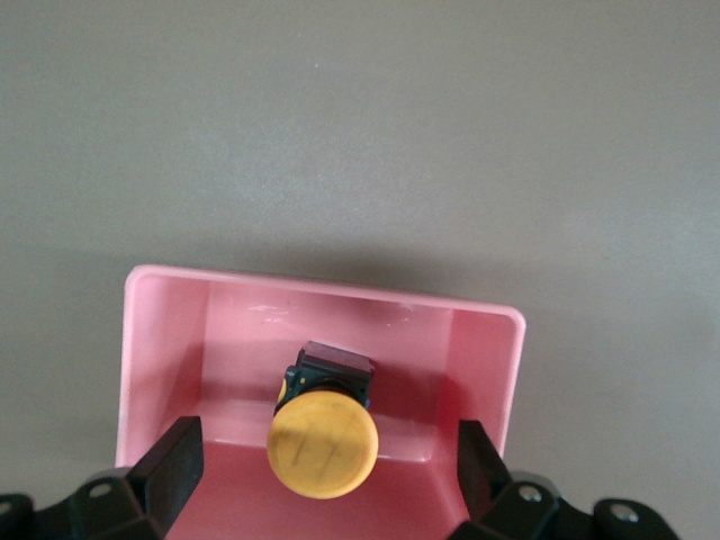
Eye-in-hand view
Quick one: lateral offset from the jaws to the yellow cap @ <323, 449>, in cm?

0.3 left

